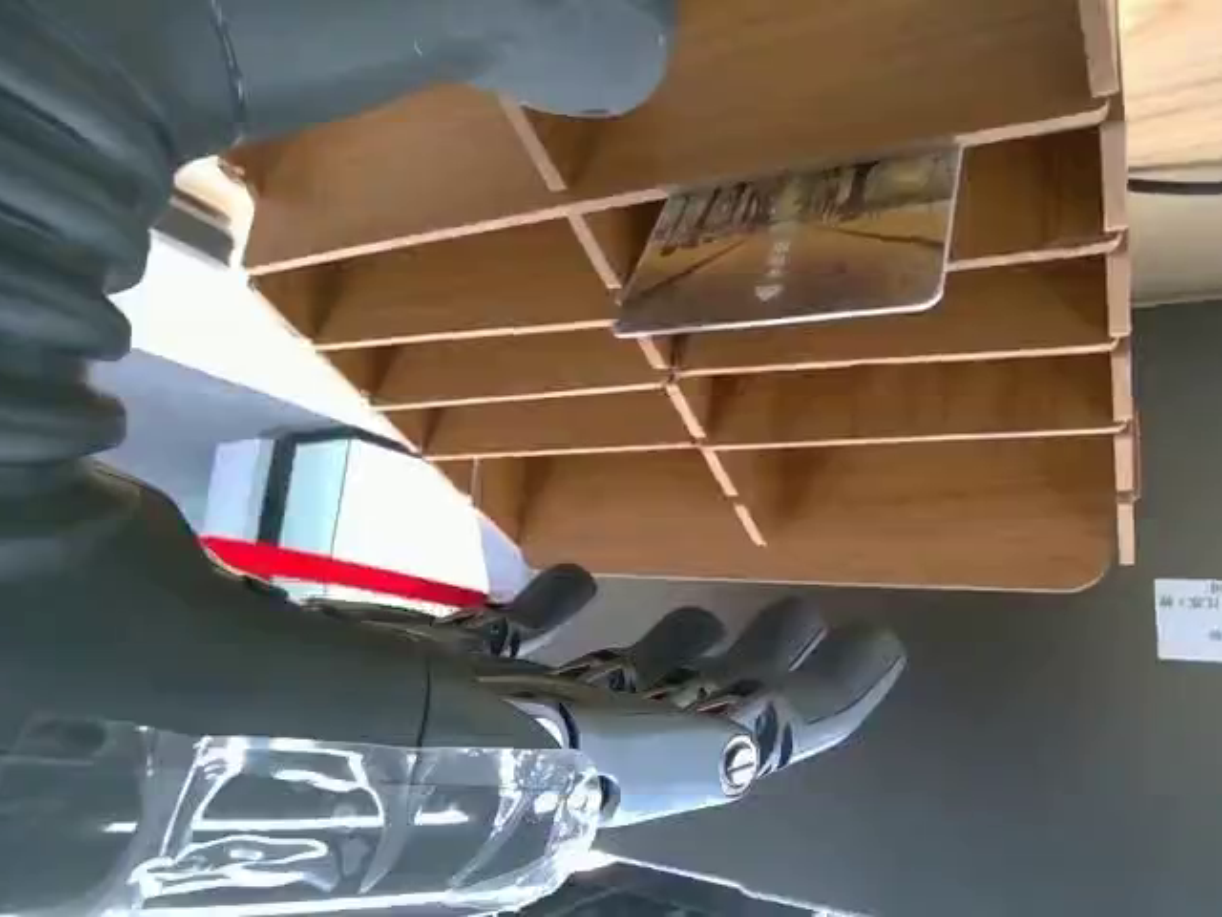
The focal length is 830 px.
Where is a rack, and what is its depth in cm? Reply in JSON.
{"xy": [867, 497], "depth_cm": 25.4}
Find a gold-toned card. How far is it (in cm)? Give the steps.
Position in the image: (799, 239)
Endpoints: (640, 256), (953, 226)
Apparent span = sqrt((953 - 640)^2 + (256 - 226)^2) = 314 px
Actual span ≈ 5.6 cm
Depth = focal length * actual span / apparent span = 830 * 5.6 / 314 = 14.8 cm
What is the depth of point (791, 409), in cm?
21.9
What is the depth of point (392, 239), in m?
0.193
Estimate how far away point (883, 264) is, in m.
0.128
